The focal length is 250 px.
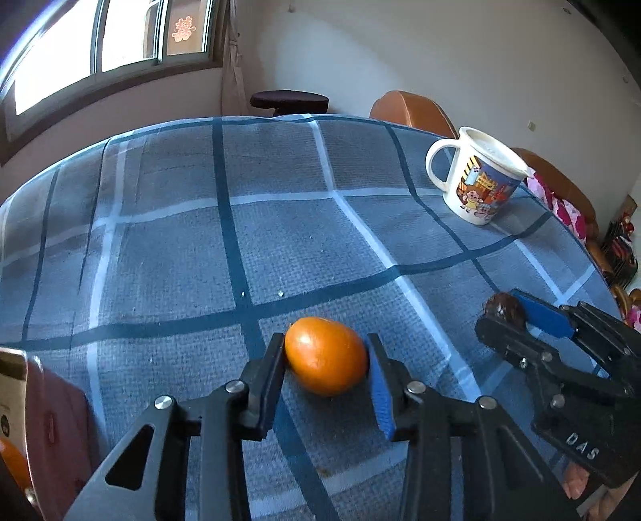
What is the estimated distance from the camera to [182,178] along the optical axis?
0.595ft

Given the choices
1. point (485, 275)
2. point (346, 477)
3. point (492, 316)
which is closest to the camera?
point (346, 477)

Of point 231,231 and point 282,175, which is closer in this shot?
point 231,231

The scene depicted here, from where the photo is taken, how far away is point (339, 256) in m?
0.176

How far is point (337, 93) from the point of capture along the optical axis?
180.0 centimetres

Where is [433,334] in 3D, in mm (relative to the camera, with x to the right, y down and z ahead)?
(68, 36, 138)

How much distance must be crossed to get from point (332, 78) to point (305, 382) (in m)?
2.420

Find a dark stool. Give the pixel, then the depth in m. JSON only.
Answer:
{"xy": [289, 98], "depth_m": 1.481}

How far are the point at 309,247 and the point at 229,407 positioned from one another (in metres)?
0.129

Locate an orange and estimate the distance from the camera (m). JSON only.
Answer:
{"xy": [325, 355], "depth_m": 0.097}

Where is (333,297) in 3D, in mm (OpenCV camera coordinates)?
(6, 13, 153)

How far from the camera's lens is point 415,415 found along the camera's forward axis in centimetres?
6.6

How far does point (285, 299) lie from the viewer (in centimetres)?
14.8

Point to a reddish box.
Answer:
[48,405]

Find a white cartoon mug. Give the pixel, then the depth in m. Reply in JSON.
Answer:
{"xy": [477, 180], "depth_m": 0.215}

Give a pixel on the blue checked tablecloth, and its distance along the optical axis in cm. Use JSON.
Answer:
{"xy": [281, 225], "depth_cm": 18.7}

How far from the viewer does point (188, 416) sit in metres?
0.064

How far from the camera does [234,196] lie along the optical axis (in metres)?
0.193

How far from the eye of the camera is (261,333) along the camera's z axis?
0.131m

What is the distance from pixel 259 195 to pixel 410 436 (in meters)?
0.202

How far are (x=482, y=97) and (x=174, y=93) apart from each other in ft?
8.386

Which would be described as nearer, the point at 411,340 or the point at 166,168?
the point at 411,340
